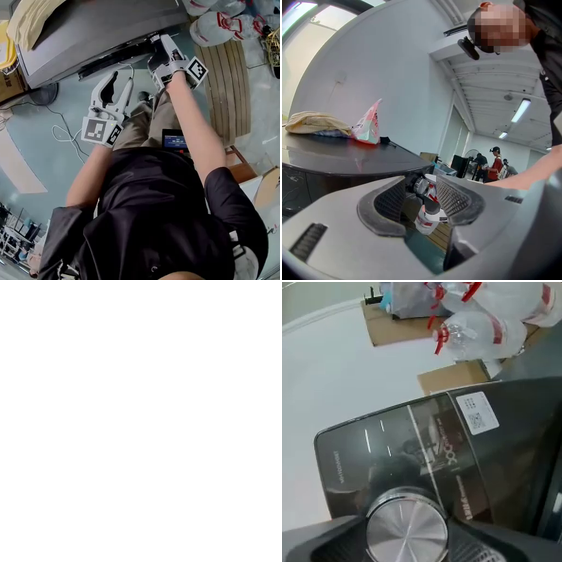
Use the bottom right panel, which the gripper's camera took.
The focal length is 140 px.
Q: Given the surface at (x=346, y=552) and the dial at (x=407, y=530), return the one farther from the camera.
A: dial at (x=407, y=530)
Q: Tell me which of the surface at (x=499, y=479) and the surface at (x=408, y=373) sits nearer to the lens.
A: surface at (x=499, y=479)
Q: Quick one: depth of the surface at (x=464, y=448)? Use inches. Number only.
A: 4.9
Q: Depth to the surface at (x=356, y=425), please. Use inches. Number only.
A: 4.7
